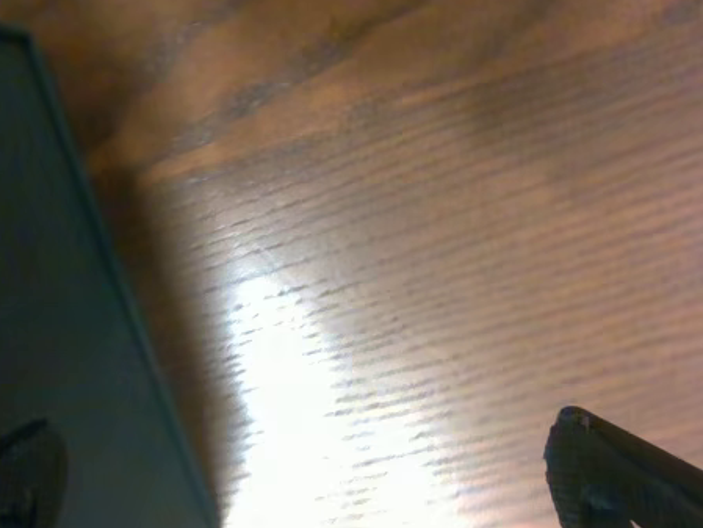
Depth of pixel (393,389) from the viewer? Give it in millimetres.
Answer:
Looks like 164 millimetres.
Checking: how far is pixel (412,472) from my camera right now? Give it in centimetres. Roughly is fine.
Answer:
Approximately 17 centimetres.
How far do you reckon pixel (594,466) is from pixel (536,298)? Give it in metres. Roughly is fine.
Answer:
About 0.08 metres.
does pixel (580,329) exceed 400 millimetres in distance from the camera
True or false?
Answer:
False
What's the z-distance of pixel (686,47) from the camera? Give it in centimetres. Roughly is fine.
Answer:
13 centimetres or so.
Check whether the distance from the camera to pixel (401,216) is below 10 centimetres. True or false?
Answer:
False
